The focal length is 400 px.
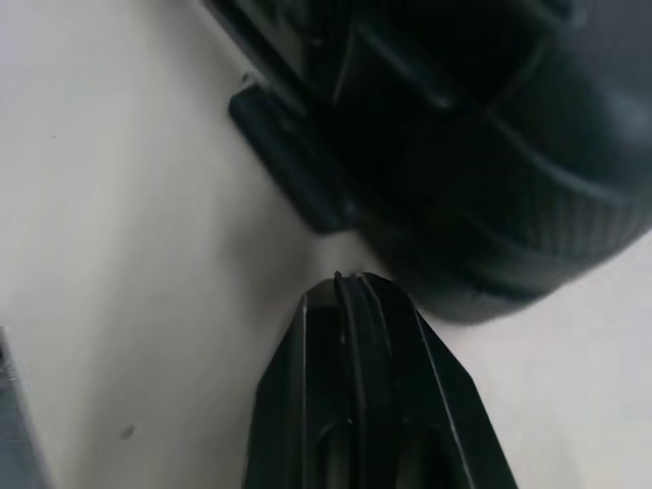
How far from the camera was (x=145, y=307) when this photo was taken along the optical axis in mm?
94

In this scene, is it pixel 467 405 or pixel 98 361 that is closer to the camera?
pixel 467 405

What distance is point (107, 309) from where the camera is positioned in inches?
3.65

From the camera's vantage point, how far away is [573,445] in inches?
3.25

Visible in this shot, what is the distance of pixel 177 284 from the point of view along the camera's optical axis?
9.6 cm

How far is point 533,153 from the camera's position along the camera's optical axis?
2.68 inches

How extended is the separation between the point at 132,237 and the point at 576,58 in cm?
10.0

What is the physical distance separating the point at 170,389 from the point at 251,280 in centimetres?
3.0

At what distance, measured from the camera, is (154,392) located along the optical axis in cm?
8.6

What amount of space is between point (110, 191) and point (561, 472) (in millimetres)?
124

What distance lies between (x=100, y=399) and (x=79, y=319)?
0.019 m

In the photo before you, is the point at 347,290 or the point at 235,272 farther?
the point at 235,272

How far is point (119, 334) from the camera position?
0.297 ft

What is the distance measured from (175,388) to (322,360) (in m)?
0.043

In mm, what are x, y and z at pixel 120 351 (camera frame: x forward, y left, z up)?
(89, 46, -24)

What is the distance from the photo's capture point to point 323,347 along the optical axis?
0.064 m

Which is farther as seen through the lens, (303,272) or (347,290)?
(303,272)

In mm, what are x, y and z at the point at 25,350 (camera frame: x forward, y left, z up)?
(87, 66, -23)

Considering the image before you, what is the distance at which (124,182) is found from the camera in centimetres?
10.5

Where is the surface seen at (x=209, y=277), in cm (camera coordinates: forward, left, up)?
(9.7, 2.9, -0.7)
